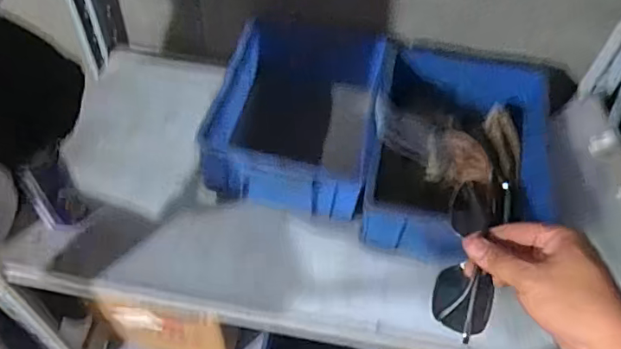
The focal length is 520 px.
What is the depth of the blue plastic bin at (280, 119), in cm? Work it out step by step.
Opposite edges: (313, 26), (283, 207)
Real span ≈ 31.3 cm
Apparent span = √((313 − 283)² + (207 − 26)²) = 183 px
Distance from the camera = focal length × real span / apparent span = 520 × 31.3 / 183 = 88.9 cm
